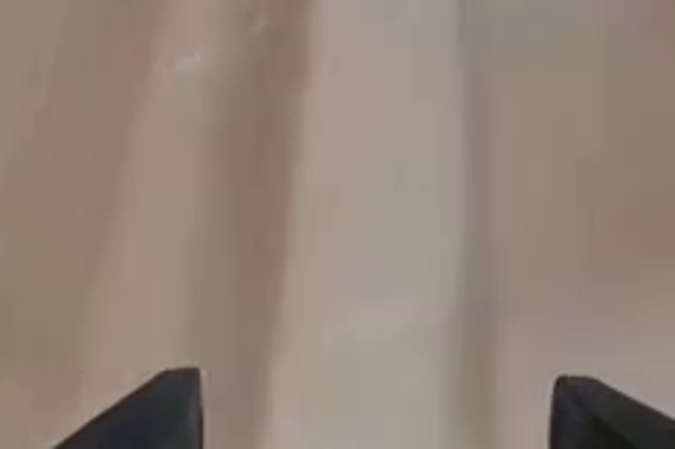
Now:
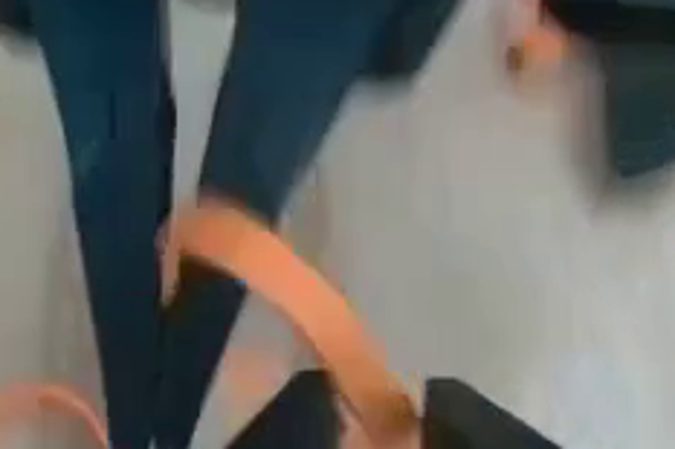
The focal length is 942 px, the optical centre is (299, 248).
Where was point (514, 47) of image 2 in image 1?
out of view
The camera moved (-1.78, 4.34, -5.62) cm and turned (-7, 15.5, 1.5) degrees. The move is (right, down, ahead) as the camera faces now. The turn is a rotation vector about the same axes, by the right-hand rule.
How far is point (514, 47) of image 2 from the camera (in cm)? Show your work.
Match in image 1: out of view, so can't triangulate
Depth by eye ≈ 26.0 cm
